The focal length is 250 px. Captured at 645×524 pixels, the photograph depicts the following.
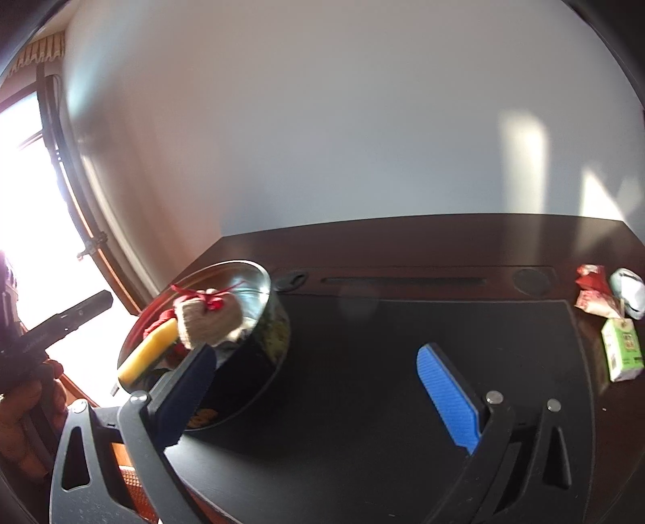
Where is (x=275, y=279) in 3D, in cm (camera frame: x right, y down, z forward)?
(-7.1, 0.8, 43.3)

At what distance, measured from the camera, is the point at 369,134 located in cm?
41.5

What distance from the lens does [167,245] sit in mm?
969

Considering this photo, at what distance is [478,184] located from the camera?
1.241ft

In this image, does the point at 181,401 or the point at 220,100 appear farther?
the point at 220,100

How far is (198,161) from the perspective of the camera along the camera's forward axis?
61.3 cm

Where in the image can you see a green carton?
(623, 349)

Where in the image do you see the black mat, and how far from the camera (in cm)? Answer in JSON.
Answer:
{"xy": [403, 343], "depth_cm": 24.4}

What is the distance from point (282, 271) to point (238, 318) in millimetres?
206

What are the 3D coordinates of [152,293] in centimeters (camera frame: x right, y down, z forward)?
(-107.2, 12.0, 136.4)

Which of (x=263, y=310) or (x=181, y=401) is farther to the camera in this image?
(x=263, y=310)

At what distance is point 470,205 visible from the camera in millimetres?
411

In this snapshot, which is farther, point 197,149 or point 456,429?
point 197,149

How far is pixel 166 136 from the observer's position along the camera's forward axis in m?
0.589

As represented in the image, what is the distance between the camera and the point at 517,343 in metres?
0.183

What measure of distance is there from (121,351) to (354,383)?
33.7 centimetres

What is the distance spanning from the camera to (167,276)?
115.9 cm

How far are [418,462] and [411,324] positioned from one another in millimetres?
155

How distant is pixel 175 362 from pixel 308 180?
45.2 cm
